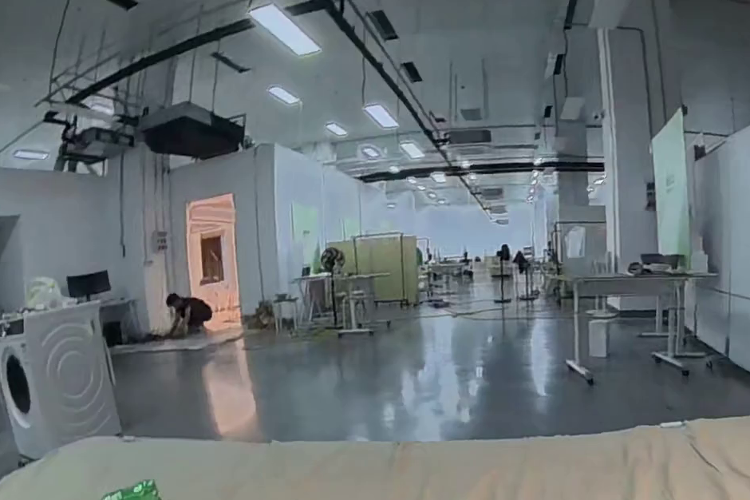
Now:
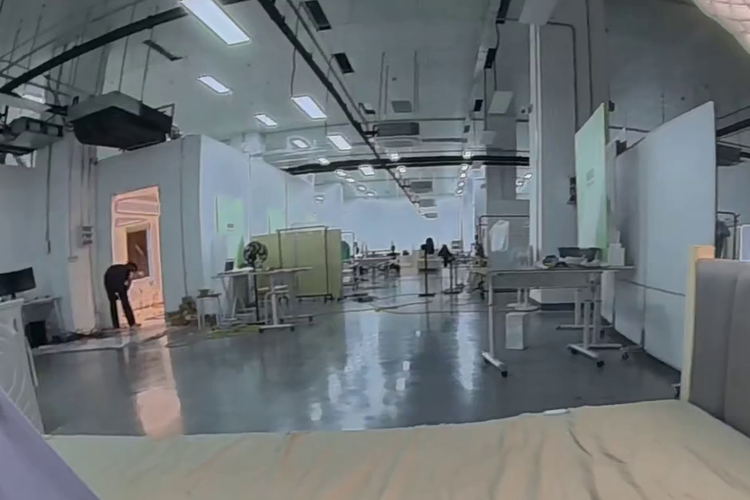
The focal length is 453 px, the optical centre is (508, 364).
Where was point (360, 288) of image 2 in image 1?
[434, 294]
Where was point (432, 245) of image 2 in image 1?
[508, 251]
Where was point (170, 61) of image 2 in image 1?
[238, 73]
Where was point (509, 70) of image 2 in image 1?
[579, 76]
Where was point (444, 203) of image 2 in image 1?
[515, 209]
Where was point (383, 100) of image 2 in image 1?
[452, 108]
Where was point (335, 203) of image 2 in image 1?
[407, 210]
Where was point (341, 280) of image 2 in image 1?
[417, 286]
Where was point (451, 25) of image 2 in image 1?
[519, 32]
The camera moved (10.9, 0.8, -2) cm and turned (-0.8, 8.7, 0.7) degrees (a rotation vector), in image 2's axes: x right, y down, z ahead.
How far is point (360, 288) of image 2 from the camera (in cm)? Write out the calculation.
Match in image 1: (434, 294)
Lens distortion: small
With the camera's turn undone = (434, 294) rotated by (0.8, -8.7, -0.7) degrees = (360, 286)
Disparity in y = 286 - 288 = -2 px, too small to triangulate
Depth ≈ 662.1 cm
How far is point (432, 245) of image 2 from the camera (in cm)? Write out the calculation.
Match in image 1: (508, 251)
Lens distortion: small
With the camera's turn undone = (508, 251) rotated by (0.8, -8.7, -0.7) degrees = (437, 243)
Disparity in x = 437 - 432 = 5 px, too small to triangulate
Depth ≈ 666.2 cm
